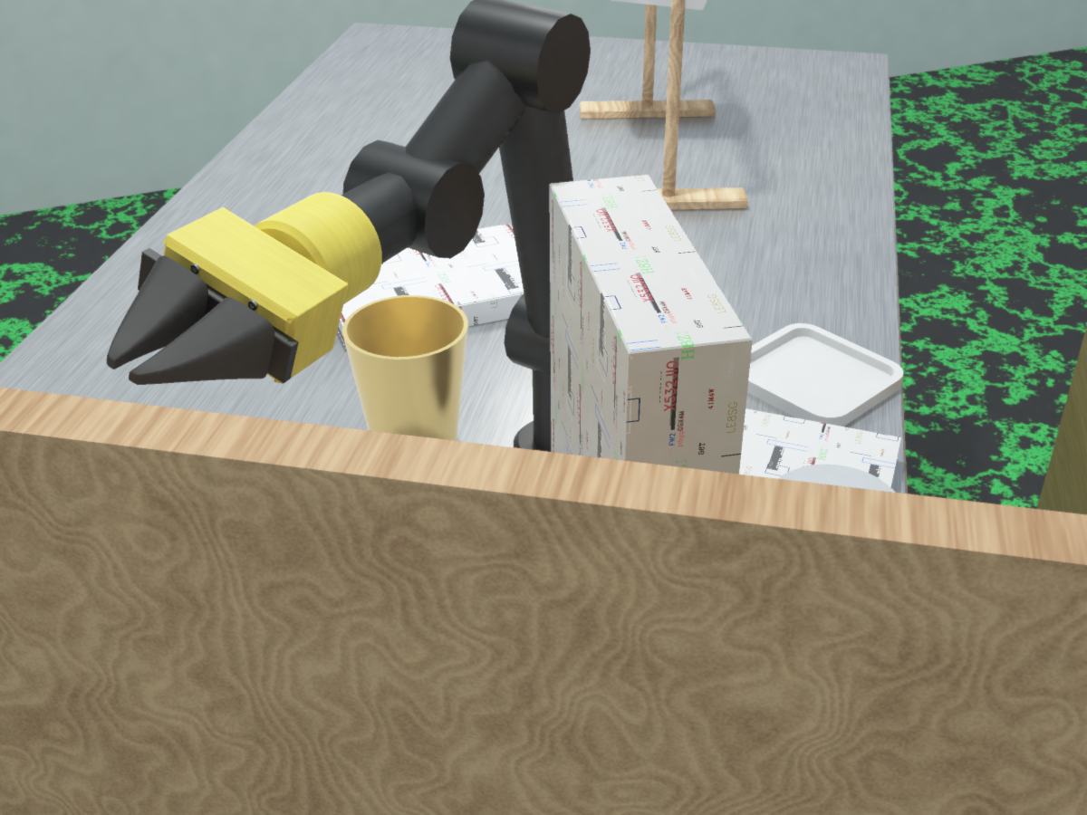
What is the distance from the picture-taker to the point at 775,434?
94.2 cm

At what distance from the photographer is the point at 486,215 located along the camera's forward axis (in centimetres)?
129.5

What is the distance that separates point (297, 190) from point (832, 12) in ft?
9.271

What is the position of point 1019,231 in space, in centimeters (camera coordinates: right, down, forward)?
(115.8, -42.9, 308.3)

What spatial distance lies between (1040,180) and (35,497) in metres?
3.347

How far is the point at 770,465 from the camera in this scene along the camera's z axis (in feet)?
2.986

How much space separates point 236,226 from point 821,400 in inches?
21.54

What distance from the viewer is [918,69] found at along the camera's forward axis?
3.987 m

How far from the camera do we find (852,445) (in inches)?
36.58

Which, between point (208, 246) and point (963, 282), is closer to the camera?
point (208, 246)

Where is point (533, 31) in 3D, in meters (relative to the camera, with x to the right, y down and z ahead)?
(-0.005, -0.203, 0.684)

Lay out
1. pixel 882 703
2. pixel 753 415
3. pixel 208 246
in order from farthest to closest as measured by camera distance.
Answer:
pixel 753 415, pixel 208 246, pixel 882 703

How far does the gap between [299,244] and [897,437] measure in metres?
0.510

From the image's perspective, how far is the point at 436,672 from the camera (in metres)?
0.377

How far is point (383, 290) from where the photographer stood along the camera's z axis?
1120 mm

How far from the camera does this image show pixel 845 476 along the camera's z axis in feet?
2.363

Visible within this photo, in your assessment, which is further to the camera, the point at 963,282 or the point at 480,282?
the point at 963,282
